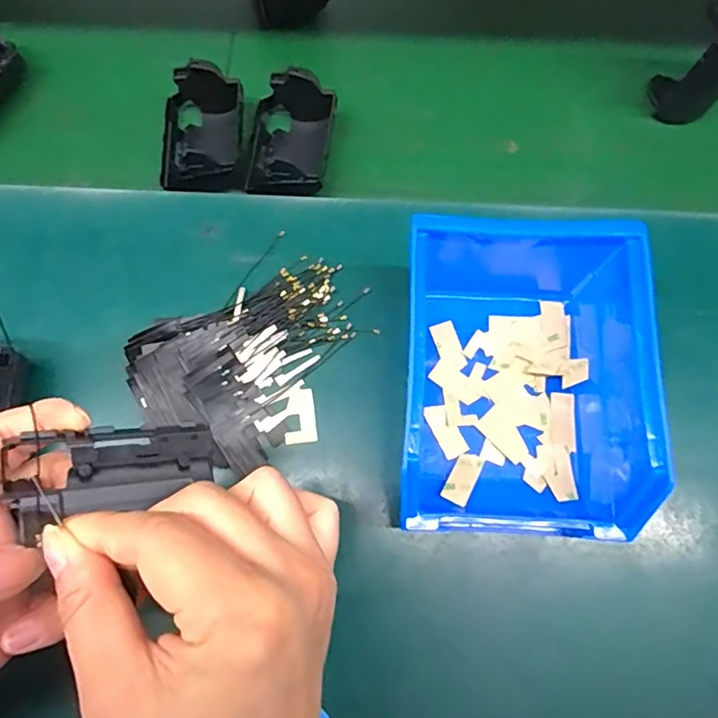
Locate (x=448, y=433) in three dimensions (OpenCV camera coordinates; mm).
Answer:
(48, 40, 286)

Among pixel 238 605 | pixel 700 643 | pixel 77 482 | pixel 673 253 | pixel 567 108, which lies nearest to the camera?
pixel 238 605

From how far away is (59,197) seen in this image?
330 mm

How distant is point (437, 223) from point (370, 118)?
0.161 metres

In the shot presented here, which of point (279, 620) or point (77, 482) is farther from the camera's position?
point (77, 482)

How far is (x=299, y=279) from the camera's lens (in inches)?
12.29

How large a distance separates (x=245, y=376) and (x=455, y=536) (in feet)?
0.461

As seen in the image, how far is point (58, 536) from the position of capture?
6.27 inches

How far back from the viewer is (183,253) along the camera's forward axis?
0.324 metres

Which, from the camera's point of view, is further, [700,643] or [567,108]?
[567,108]

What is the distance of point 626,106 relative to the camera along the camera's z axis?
36.4 cm

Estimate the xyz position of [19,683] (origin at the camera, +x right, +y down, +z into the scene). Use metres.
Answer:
(-0.172, 0.164, 0.265)

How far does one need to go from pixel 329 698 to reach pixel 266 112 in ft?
1.139

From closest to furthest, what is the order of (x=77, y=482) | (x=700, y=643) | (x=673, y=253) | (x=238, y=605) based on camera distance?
(x=238, y=605), (x=77, y=482), (x=700, y=643), (x=673, y=253)

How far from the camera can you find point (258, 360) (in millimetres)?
296

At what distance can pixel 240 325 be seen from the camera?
0.975ft

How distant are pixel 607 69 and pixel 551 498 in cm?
29.2

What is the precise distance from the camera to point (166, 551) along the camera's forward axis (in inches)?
5.67

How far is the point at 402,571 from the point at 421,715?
0.067 m

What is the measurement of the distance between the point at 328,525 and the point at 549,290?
19.2cm

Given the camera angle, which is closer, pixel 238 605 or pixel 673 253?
pixel 238 605

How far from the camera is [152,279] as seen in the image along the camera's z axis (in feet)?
1.049

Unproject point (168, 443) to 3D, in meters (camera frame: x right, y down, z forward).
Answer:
(-0.071, 0.032, 0.198)
